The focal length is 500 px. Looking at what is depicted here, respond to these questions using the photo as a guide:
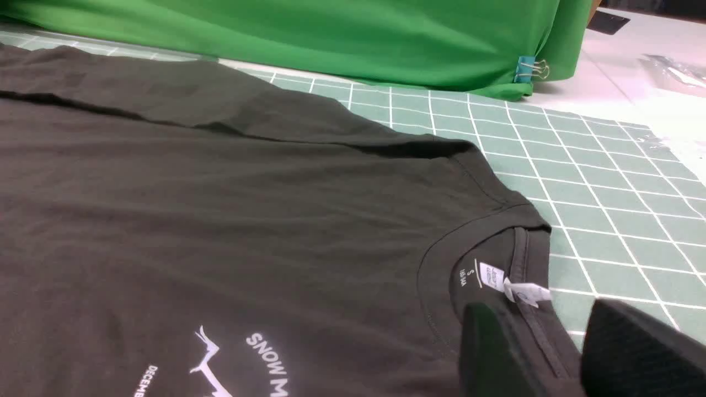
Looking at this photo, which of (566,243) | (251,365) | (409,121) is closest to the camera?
(251,365)

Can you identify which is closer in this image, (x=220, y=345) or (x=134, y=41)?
(x=220, y=345)

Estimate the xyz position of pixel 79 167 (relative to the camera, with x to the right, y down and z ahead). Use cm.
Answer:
(-21.8, -3.1, 38.7)

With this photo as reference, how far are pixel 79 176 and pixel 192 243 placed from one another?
119 mm

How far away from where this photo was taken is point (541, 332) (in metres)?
0.30

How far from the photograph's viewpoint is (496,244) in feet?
1.18

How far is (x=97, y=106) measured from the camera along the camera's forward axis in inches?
17.90

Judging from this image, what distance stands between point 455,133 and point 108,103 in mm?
332

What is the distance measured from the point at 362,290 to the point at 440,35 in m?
0.37

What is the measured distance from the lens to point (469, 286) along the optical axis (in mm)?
323

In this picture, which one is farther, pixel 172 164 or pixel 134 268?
pixel 172 164

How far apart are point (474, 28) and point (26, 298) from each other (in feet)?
1.63

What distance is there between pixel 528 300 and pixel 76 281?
0.892 ft

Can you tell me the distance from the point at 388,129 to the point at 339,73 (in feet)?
0.54

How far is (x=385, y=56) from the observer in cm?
59.7

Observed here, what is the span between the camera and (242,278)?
31.3 cm

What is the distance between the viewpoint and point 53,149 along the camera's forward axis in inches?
15.78

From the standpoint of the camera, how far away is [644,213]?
42.3 centimetres

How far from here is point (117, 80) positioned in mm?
500

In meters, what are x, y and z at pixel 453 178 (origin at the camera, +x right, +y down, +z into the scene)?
(0.079, -0.025, 0.436)

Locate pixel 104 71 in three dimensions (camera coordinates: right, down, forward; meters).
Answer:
(-0.263, -0.138, 0.510)

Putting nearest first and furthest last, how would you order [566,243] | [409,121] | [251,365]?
[251,365], [566,243], [409,121]

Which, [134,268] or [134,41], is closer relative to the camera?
[134,268]
